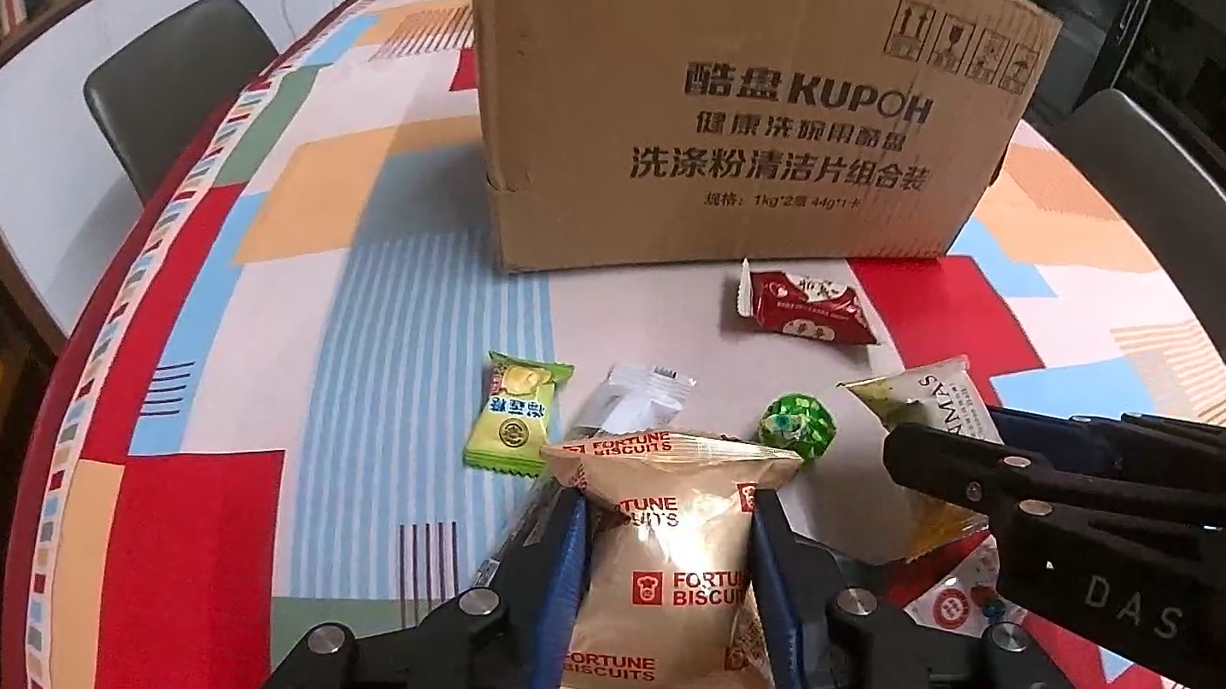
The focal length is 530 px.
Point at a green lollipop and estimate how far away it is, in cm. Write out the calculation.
Location: (798, 424)
Opposite edges: (764, 411), (833, 438)
Apparent size = sqrt((833 - 764)**2 + (438 - 411)**2) = 74 px
Actual size ~ 2.5 cm
Depth = focal length * actual size / apparent size = 530 * 2.5 / 74 = 17.9 cm
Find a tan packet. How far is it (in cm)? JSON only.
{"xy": [665, 633], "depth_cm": 9.5}
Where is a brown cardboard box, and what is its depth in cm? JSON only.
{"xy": [703, 81], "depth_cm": 15.2}
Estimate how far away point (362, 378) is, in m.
0.174
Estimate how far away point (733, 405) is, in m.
0.186
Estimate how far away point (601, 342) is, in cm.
19.6
